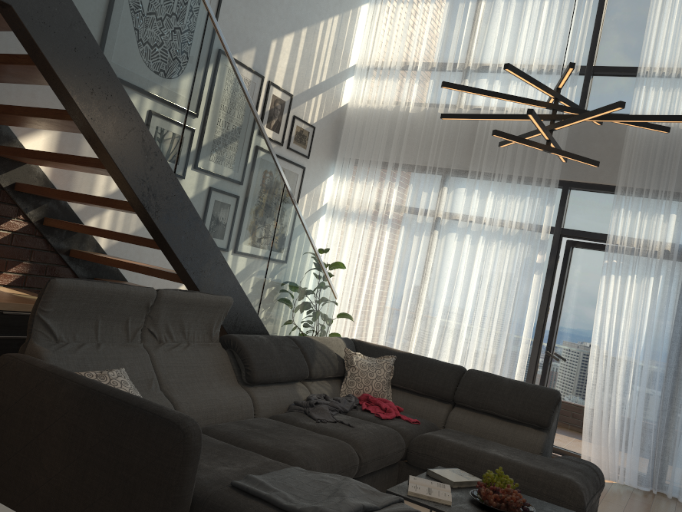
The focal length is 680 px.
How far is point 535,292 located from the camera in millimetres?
6138

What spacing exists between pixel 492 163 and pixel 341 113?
179cm

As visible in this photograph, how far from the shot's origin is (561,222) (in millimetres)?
6339

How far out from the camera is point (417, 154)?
22.4ft

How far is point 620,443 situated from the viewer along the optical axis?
5.58m

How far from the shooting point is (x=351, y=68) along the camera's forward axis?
7357mm

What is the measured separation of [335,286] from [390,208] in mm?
991

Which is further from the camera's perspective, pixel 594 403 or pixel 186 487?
pixel 594 403

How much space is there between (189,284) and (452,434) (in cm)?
184

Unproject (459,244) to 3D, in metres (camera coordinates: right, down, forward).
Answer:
(1.13, -0.11, 6.53)

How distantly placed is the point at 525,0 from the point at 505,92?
3.04 ft

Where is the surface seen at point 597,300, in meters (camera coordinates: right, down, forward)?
(2.19, 0.38, 5.89)

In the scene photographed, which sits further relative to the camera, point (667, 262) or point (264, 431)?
point (667, 262)

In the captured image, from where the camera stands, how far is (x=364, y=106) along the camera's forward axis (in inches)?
282

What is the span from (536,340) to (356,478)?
3282 mm

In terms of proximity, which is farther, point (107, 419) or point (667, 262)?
point (667, 262)

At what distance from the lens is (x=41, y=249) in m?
4.32

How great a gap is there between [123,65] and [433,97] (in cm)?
416

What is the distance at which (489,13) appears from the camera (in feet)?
22.0

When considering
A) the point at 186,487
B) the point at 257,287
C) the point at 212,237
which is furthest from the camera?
the point at 257,287

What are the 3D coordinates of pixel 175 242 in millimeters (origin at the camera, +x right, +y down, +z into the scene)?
(-891, -74, 3632)

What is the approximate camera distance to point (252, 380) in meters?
3.83

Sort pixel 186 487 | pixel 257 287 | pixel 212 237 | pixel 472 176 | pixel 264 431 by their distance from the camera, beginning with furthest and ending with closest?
pixel 472 176, pixel 257 287, pixel 212 237, pixel 264 431, pixel 186 487
